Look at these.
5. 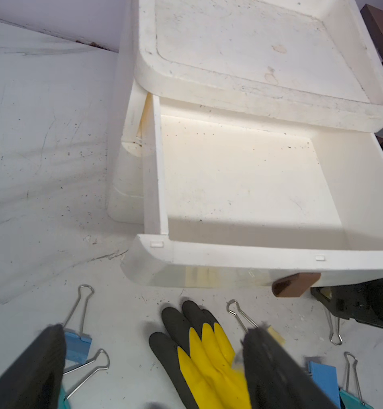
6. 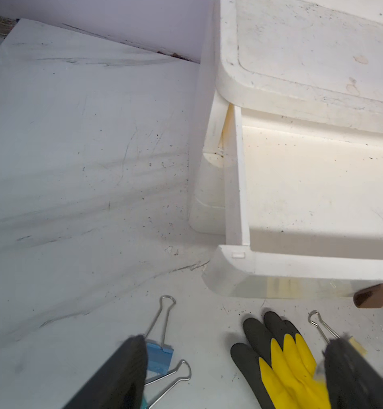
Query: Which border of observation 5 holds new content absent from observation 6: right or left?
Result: right
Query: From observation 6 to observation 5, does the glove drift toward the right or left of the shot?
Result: left
